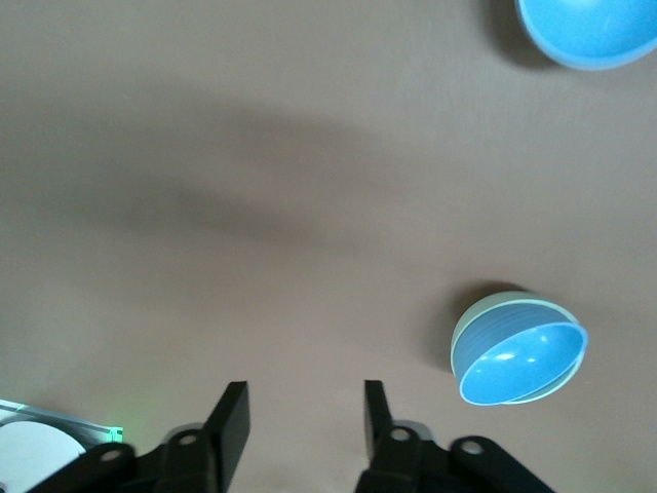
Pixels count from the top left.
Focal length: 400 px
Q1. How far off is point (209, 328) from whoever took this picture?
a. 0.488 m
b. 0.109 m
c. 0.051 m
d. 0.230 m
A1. a. 0.488 m

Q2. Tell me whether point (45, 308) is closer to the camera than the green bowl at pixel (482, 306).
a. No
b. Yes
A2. a. No

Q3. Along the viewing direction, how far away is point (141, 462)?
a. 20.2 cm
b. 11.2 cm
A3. b. 11.2 cm

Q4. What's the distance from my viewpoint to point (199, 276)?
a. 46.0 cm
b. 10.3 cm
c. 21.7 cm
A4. a. 46.0 cm

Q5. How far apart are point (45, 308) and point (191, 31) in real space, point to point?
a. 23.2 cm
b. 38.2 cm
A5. b. 38.2 cm

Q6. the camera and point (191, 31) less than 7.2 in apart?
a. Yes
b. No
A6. b. No

